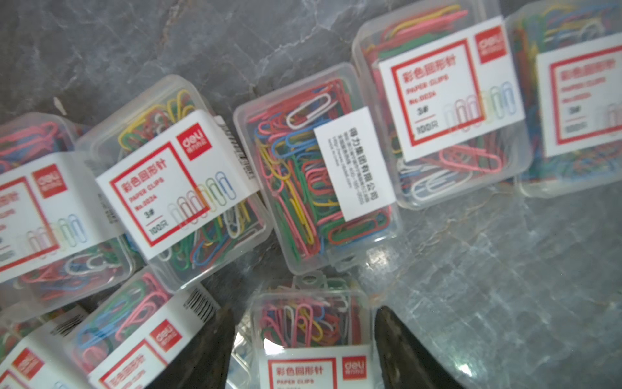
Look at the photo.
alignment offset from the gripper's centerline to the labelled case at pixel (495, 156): right 7.4cm, then up 6.3cm
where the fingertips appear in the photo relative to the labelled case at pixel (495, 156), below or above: below
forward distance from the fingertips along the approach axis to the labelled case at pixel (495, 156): 2.0cm
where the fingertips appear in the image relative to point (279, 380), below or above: above
